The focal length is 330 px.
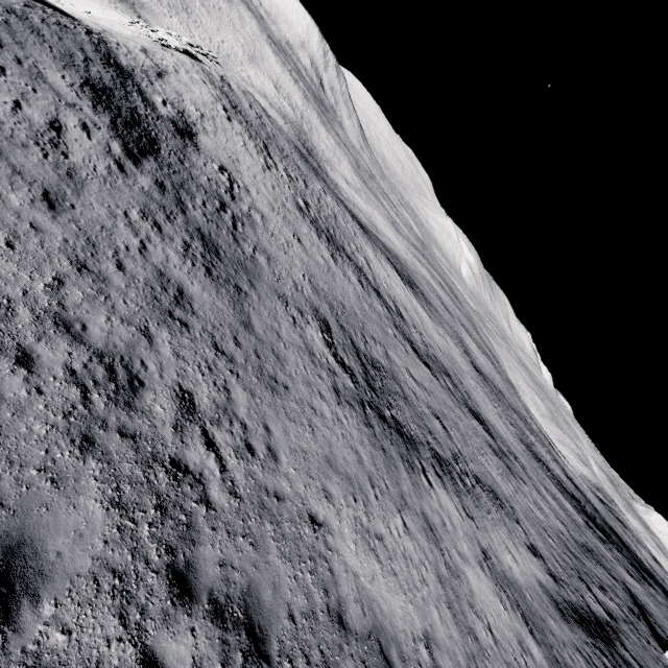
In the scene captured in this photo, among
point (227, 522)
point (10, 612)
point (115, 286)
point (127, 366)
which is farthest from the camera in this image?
point (115, 286)

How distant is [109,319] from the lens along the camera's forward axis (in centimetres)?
838

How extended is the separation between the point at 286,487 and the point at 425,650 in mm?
6052

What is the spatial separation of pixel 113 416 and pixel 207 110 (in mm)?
24816

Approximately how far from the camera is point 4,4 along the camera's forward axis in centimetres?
1306

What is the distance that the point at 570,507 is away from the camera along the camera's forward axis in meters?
38.6

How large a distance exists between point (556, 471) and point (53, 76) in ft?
220

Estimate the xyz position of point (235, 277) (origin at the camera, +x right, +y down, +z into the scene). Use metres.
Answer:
(-4.22, -2.43, 14.28)

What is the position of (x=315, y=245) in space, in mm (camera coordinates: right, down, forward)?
(-1391, -6717, 25438)

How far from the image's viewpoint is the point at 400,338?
28.7 meters

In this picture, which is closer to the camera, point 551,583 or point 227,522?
point 227,522

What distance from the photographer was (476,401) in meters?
37.6

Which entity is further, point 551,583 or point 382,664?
point 551,583

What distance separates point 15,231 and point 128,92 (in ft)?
42.3

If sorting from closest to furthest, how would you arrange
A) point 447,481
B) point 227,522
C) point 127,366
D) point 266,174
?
point 227,522
point 127,366
point 447,481
point 266,174

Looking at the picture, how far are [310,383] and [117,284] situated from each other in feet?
24.5

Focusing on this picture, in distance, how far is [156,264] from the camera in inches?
432

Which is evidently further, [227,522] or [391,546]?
[391,546]

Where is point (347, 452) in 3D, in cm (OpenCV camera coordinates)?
(48, 440, 1240)

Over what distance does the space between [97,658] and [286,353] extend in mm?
9869

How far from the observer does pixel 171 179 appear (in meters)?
14.9

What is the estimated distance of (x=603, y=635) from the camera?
19.5 metres

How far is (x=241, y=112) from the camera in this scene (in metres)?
31.0
